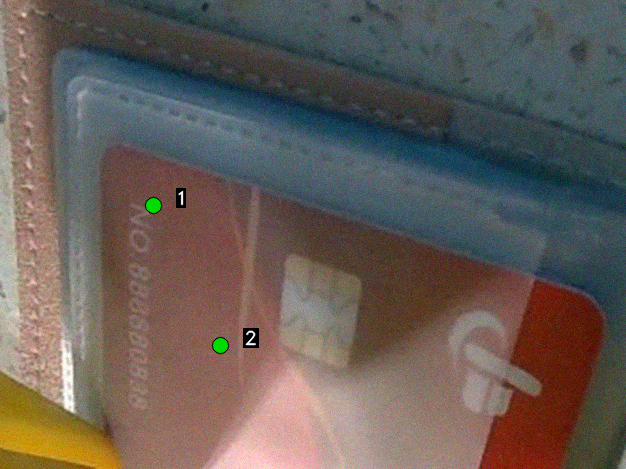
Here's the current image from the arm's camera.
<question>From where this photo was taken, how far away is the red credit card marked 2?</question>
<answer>Roughly 9 centimeters from the viewpoint.</answer>
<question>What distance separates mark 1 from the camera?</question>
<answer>Mark 1 sits about 9 centimeters away.</answer>
